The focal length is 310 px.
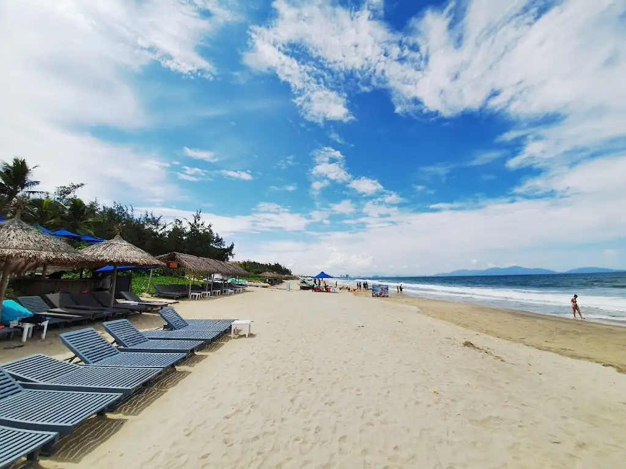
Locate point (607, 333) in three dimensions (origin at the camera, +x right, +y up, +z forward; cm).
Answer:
(1168, -392, 1216)

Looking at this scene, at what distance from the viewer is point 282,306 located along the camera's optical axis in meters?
15.4

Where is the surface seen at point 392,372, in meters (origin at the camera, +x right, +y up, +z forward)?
(1.46, -2.53, 5.62)

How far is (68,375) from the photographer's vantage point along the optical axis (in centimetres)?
419

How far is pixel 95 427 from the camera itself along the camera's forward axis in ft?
11.4

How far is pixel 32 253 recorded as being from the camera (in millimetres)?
7656

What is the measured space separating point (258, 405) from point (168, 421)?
43.4 inches

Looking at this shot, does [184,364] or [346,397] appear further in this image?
[184,364]

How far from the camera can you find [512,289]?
46219 millimetres

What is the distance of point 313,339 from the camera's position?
8094mm

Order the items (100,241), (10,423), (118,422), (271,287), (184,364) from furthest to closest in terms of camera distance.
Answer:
(271,287) → (100,241) → (184,364) → (118,422) → (10,423)

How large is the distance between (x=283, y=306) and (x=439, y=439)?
1240cm

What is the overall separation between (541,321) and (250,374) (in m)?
15.7

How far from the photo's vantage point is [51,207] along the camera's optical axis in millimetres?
24281

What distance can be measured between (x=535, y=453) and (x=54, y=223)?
28674 mm

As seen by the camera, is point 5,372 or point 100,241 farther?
point 100,241

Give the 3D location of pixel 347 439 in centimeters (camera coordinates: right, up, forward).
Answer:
(38, -228, 340)

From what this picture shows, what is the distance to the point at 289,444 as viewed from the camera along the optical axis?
3270 mm

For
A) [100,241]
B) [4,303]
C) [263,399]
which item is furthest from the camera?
[100,241]

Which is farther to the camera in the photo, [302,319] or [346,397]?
[302,319]

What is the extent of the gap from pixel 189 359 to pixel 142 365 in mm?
1323

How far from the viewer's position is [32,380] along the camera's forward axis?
3.80m

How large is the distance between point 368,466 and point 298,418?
1.16m
